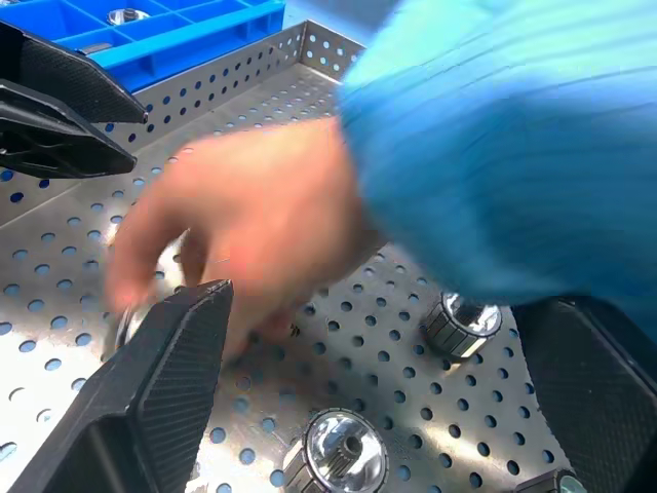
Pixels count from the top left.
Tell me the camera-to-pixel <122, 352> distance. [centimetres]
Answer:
6.5 cm
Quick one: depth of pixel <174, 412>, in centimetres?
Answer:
6.6 cm
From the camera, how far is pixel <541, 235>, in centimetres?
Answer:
7.3 cm
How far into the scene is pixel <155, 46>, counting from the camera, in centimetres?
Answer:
26.0 cm
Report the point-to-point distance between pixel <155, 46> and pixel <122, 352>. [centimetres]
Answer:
25.6 cm
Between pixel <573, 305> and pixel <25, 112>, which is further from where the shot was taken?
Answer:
pixel <25, 112>
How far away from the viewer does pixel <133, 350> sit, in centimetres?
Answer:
6.5 cm
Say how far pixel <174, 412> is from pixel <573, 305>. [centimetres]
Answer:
7.4 cm
